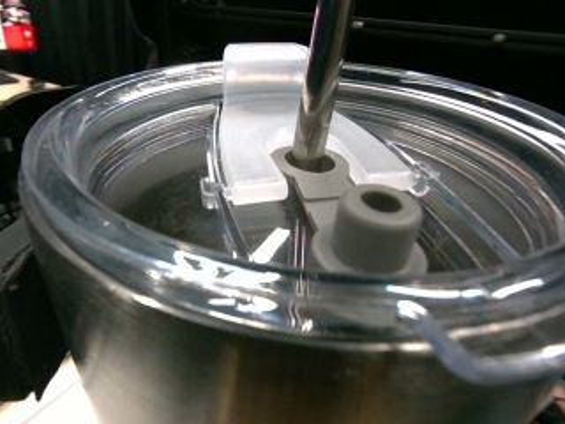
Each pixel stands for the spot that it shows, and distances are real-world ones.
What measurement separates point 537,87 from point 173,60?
1.085 meters

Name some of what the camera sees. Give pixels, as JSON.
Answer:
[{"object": "clear lid", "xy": [154, 257]}, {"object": "metal straw", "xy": [327, 80]}]

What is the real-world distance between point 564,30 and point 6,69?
1.998m

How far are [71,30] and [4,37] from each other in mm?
301

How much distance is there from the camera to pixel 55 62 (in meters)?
1.764

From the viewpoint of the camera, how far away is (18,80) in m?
1.519

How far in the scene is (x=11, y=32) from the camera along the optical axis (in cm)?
157.2

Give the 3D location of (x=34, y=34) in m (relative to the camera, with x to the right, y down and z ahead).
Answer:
(-1.114, -0.797, 1.648)

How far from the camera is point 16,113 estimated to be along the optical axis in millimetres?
1268

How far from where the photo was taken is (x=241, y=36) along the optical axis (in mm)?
1226

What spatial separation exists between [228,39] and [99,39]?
37.37 inches

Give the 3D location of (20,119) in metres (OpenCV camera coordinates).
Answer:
(-0.923, -0.326, 1.291)

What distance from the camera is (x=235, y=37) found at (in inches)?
48.74

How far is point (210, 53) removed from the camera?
1308 mm

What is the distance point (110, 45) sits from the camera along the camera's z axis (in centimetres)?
180.9
